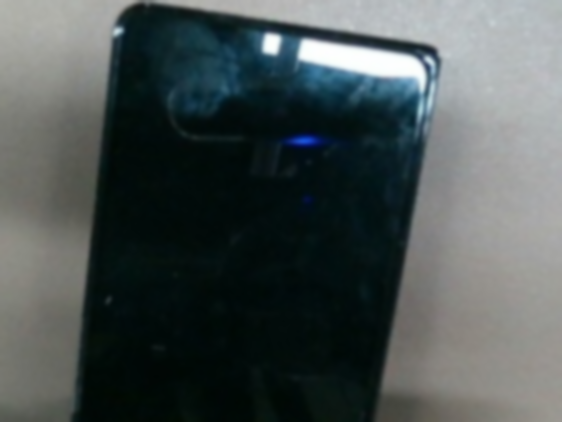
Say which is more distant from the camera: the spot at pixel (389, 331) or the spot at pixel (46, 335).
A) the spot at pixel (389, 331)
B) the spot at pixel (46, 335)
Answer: B
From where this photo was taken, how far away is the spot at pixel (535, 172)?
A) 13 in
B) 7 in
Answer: B
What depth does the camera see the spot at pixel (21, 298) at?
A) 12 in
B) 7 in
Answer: B
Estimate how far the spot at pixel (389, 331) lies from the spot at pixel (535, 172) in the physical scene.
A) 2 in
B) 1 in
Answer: A
